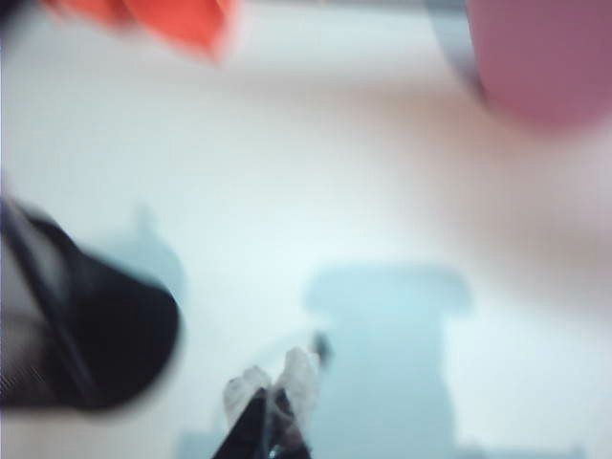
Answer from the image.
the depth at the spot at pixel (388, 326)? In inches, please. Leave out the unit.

9.0

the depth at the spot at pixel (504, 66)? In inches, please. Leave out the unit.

9.1

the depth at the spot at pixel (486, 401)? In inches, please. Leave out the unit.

8.1

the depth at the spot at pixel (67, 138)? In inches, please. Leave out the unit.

13.4

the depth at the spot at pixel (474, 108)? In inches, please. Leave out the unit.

10.9

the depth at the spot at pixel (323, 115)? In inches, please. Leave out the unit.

11.7

